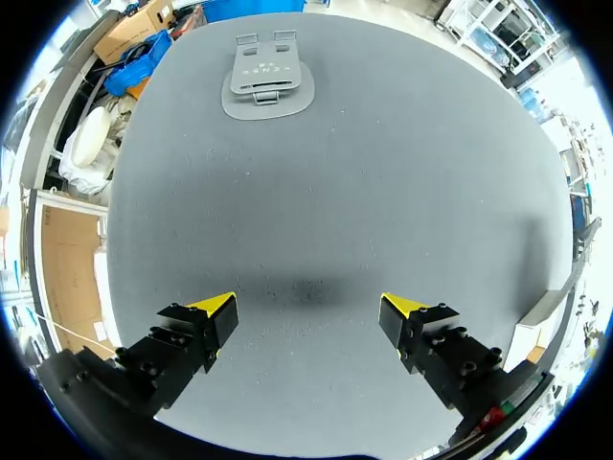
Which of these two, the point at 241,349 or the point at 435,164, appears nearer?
the point at 241,349

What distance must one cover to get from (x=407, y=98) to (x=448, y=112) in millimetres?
59

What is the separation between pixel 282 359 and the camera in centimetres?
12.9

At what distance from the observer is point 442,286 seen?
144 millimetres

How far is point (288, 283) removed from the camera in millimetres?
135

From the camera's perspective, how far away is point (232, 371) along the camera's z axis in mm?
124

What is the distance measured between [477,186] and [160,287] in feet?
1.03

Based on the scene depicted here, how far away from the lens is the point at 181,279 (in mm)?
128

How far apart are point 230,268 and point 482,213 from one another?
24.2cm

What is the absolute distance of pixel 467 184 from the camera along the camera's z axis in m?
0.15

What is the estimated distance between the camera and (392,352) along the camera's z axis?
0.14 meters

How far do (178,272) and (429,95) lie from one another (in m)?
0.30

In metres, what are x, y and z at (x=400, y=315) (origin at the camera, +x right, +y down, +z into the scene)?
(0.042, 0.041, 0.078)

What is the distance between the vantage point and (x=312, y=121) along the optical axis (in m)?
0.15

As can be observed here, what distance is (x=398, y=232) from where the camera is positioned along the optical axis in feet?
0.47

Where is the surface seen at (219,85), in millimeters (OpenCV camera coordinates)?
(-84, -131, 145)

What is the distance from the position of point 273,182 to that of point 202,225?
2.40 inches

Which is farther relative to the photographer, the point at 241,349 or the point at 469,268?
the point at 469,268

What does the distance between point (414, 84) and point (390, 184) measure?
136 mm

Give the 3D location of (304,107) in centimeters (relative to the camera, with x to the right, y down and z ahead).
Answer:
(-0.3, -9.7, 14.7)
